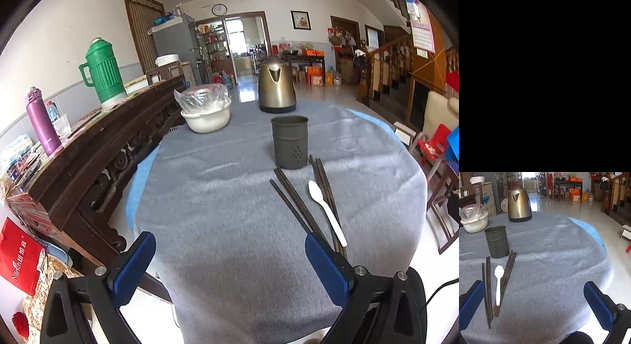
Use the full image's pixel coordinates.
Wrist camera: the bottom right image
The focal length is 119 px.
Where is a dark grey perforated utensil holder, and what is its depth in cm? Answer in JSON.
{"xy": [497, 241], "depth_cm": 39.1}
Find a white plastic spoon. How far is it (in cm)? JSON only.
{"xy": [498, 284], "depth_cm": 31.0}
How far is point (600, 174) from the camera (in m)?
3.796
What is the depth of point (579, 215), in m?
2.555
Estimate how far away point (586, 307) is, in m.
0.241
